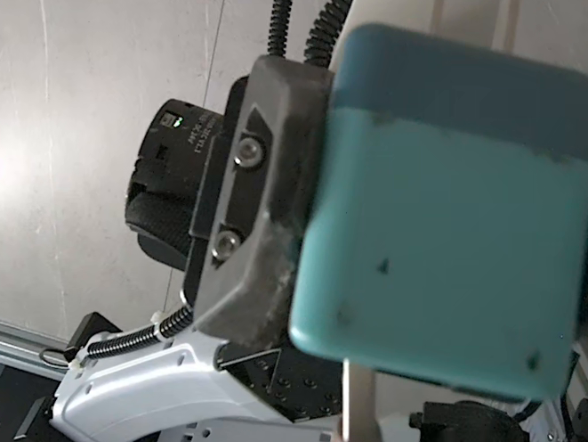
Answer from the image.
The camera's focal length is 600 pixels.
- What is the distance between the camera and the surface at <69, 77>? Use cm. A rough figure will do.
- 69 centimetres.
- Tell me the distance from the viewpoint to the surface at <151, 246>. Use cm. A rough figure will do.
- 25 centimetres.
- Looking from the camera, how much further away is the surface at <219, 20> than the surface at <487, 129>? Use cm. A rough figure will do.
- 56 centimetres.
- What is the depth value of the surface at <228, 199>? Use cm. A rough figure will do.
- 15 centimetres.
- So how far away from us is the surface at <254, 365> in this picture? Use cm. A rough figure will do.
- 30 centimetres.
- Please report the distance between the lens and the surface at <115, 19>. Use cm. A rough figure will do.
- 66 centimetres.
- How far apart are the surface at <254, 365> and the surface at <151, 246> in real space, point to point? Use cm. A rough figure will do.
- 8 centimetres.
